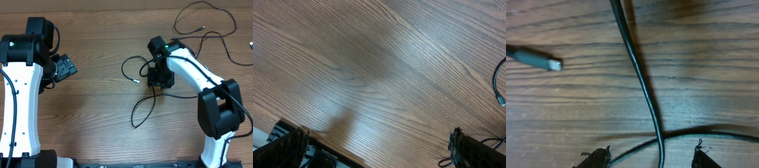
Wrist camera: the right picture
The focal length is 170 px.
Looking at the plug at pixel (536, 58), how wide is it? Just about 1.0 centimetres.
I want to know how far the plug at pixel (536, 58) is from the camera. Roughly 11.7 centimetres.
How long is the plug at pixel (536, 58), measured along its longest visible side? It's about 3.2 centimetres long.
